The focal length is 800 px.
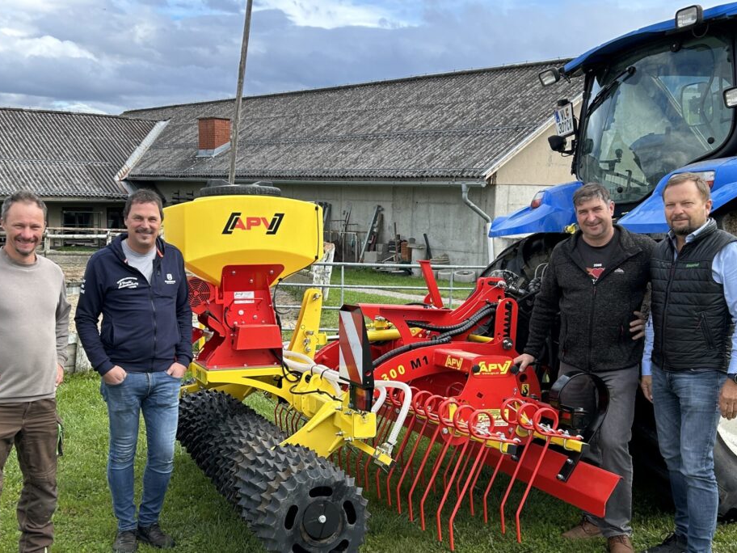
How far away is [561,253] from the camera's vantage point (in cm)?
414

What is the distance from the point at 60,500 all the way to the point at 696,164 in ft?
13.0

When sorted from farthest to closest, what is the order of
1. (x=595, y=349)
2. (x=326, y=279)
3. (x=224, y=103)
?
(x=224, y=103) → (x=326, y=279) → (x=595, y=349)

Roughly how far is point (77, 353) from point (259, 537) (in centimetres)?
428

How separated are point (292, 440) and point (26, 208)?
5.14 feet

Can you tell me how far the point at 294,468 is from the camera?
3477 millimetres

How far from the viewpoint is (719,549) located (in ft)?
13.1

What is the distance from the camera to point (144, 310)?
3688 millimetres

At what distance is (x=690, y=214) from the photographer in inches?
143

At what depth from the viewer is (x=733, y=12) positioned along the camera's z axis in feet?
14.5

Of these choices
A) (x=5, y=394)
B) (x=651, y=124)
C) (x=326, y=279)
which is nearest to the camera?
(x=5, y=394)

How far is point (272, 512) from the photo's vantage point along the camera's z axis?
3.34 metres

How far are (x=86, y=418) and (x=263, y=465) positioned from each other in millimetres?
2850

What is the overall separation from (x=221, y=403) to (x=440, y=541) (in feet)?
4.65

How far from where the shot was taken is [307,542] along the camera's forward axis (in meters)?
3.42

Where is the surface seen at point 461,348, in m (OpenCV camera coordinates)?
(0.51, 0.39, 4.43)

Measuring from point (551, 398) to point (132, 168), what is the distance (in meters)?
27.8

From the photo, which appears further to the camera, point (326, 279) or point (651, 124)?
point (326, 279)

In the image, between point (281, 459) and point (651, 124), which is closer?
point (281, 459)

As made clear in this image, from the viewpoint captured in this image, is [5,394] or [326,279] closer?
[5,394]

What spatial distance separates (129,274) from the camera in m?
3.68

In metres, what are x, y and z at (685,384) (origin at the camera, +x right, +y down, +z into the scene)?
(1.43, 0.49, 3.70)

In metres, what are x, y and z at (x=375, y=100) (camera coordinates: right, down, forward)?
(0.21, -5.63, 25.77)
